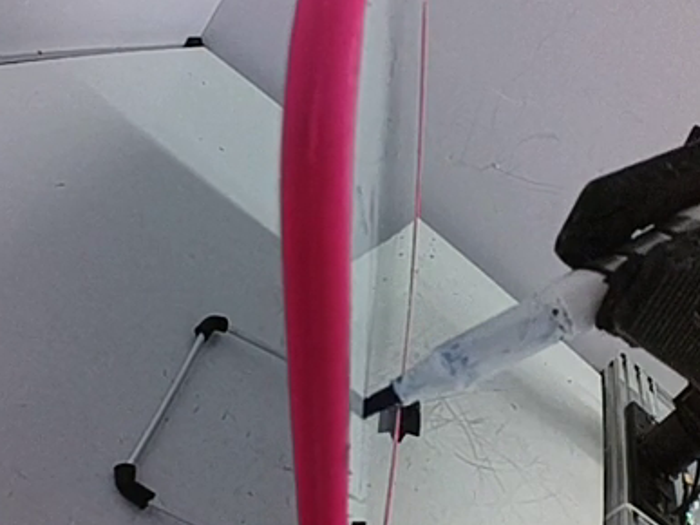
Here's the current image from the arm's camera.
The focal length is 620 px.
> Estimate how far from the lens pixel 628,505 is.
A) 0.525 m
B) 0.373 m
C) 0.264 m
A
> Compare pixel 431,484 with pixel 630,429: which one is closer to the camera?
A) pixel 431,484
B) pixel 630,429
A
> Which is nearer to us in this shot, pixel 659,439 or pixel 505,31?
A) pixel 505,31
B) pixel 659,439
B
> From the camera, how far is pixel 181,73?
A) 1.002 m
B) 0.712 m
B
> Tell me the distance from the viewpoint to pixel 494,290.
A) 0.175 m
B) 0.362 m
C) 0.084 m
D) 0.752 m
D
